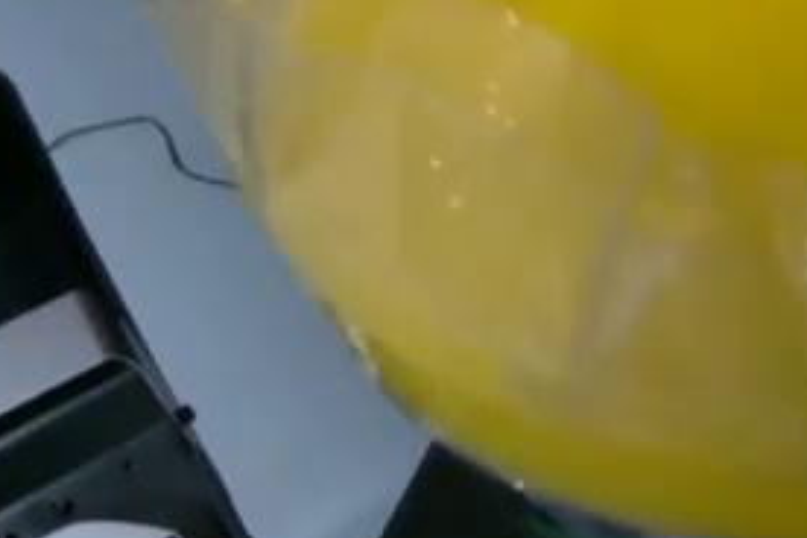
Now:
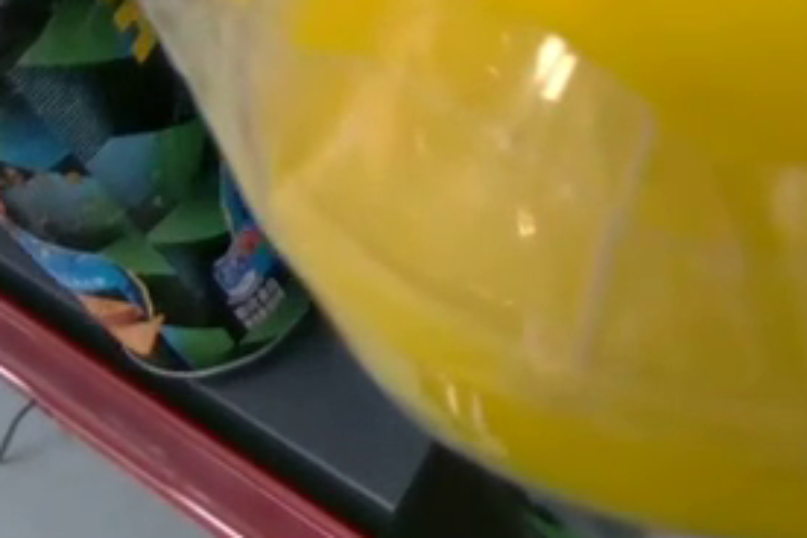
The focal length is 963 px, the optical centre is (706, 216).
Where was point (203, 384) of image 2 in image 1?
hidden
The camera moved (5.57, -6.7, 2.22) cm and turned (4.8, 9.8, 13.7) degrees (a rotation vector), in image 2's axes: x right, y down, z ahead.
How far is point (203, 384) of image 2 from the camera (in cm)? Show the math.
In image 1: hidden, so can't triangulate
Depth by eye ≈ 31.5 cm
